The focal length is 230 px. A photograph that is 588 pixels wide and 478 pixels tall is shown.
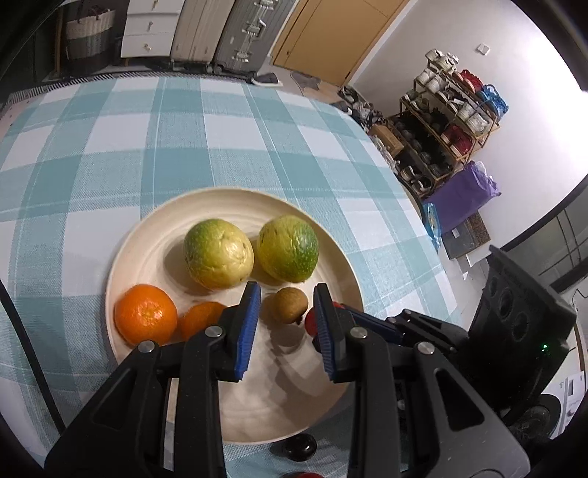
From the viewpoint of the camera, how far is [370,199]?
319 mm

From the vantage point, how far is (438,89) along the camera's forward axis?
3.474ft

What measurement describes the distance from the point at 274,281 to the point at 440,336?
15.6 centimetres

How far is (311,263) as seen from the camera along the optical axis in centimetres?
16.5

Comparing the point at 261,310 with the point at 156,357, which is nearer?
the point at 156,357

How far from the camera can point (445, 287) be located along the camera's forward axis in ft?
1.01

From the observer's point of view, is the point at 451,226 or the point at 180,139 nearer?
the point at 180,139

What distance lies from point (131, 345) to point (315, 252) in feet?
0.49

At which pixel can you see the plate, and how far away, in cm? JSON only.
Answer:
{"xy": [147, 235], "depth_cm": 14.0}

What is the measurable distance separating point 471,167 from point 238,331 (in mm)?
1541

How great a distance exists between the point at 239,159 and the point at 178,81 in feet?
0.69

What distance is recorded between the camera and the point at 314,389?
0.474 ft

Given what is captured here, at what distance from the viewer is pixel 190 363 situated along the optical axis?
0.198 ft

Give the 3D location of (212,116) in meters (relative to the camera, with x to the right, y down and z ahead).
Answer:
(-0.101, -0.154, 0.266)

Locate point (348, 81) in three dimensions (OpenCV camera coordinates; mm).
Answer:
(659, -1616, 2009)

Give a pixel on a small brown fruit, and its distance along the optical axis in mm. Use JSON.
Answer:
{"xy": [290, 305], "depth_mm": 155}

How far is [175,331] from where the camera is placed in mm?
123

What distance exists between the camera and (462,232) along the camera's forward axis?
4.038 feet
